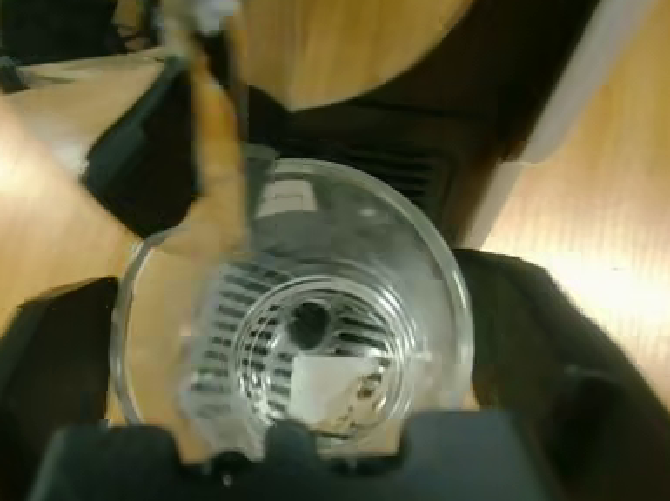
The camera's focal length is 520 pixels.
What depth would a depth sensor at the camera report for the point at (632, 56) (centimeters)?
23.5 cm
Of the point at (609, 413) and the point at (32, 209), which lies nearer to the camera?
the point at (609, 413)
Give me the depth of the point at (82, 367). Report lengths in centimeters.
9.6 cm
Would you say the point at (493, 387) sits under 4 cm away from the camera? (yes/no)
no
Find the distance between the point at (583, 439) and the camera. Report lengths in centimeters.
7.9 cm
